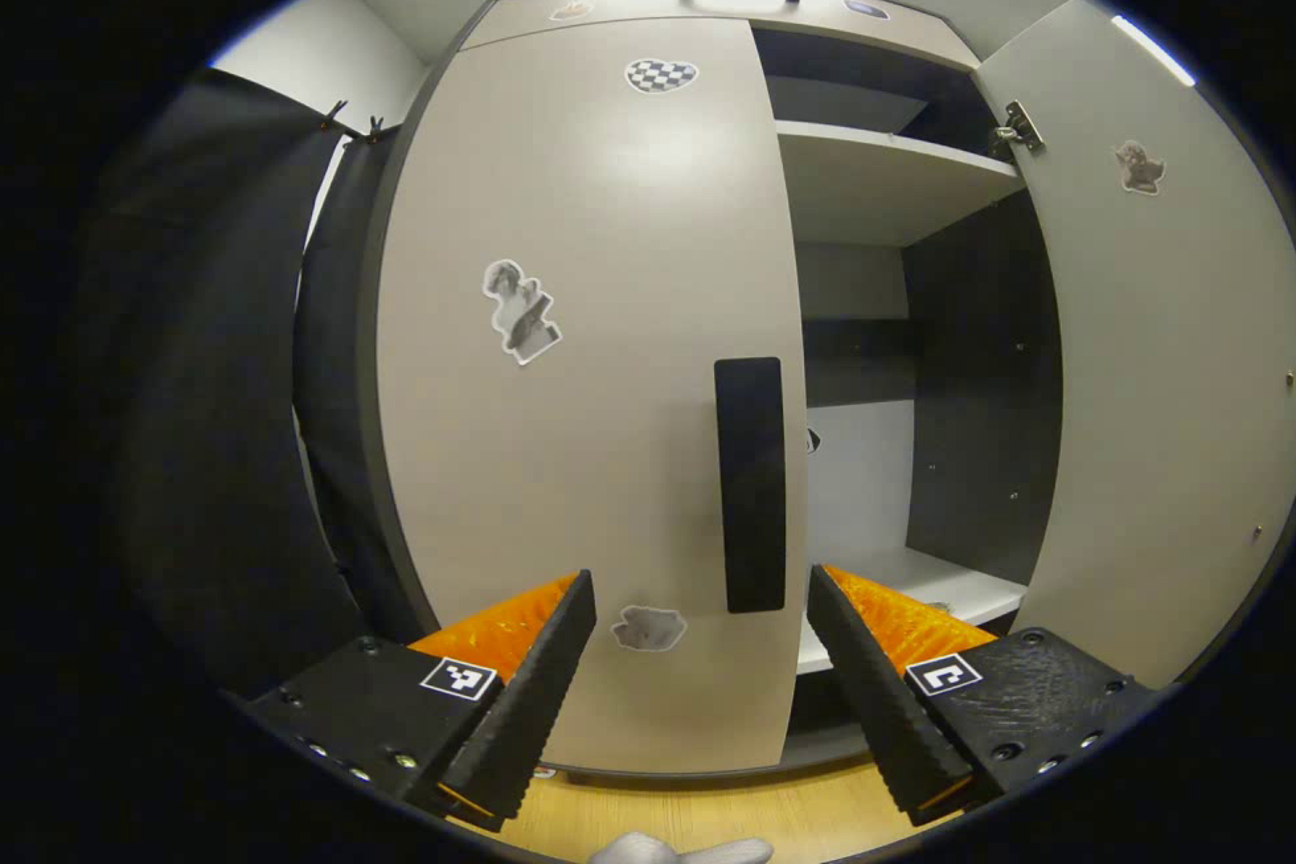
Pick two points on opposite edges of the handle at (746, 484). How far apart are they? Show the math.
Physical size ≈ 2.9 cm
Opposite edges: (720, 486), (784, 483)
Apparent size = √((784 − 720)² + (486 − 483)²) = 64 px
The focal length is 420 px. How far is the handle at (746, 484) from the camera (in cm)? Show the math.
Depth = focal length × physical size / apparent size = 420 × 2.9 / 64 = 19.0 cm
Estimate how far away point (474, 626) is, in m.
0.090
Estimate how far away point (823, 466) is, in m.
0.507
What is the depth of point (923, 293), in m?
0.464
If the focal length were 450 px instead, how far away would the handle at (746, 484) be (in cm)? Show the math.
Depth = focal length × physical size / apparent size = 450 × 2.9 / 64 = 20.4 cm
